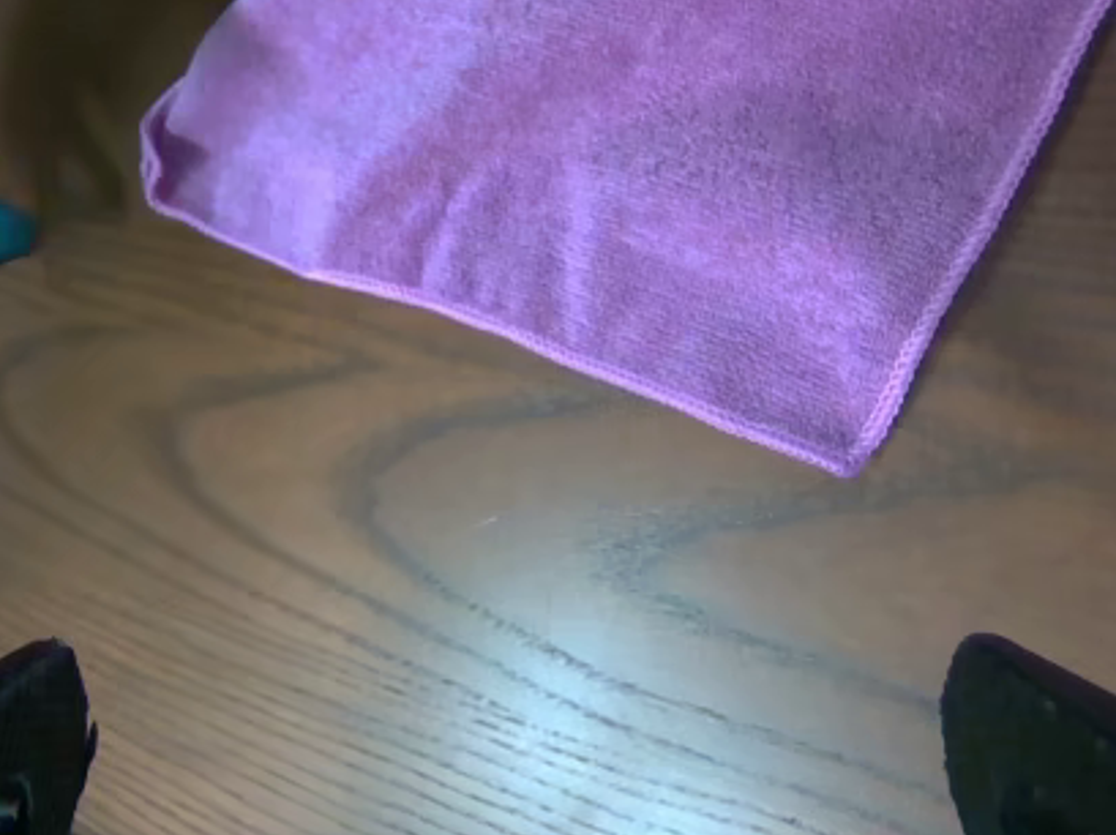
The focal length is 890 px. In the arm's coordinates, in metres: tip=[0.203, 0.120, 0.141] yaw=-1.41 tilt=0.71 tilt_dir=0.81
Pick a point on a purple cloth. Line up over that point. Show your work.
Purple cloth: pixel (634, 124)
Spot straight below the gripper: (777, 578)
Offset right in the image: about -0.036 m
Offset up in the image: about 0.128 m
Image right, in the arm's axes = (cos(yaw), sin(yaw)) = (cos(-1.41), sin(-1.41)) = (0.160, -0.987)
Image up, in the arm's axes = (-sin(yaw), cos(yaw)) = (0.987, 0.160)
Move = offset right * image right + offset up * image up = -0.036 * (0.160, -0.987) + 0.128 * (0.987, 0.160) = (0.121, 0.056) m
Goal = tip + move = (0.203, 0.120) + (0.121, 0.056) = (0.324, 0.176) m
Distance to move = sqrt(0.121^2 + 0.056^2) = 0.133 m
Lined up before the move (within 0.02 m)? 0.133 >= 0.02, so no
